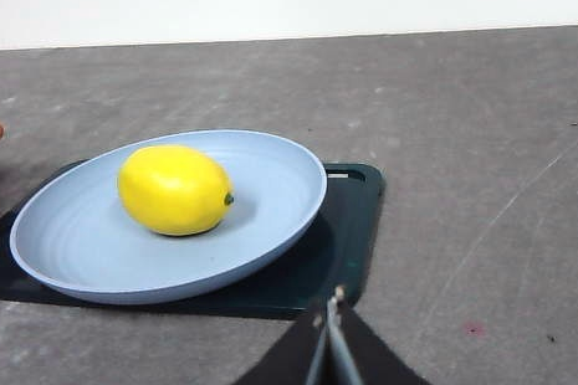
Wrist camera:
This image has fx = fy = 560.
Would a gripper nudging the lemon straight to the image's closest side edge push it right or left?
Left
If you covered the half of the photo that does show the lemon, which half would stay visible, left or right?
Right
